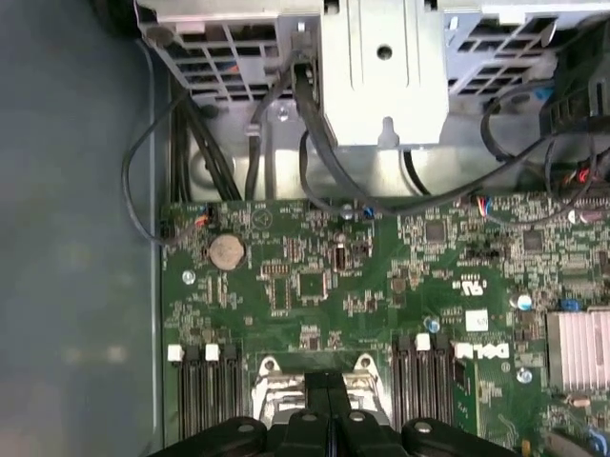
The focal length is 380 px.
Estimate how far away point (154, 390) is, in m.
0.212
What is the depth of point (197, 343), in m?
0.221
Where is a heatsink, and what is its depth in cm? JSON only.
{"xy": [579, 335], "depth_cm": 20.9}
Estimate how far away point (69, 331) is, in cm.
14.0
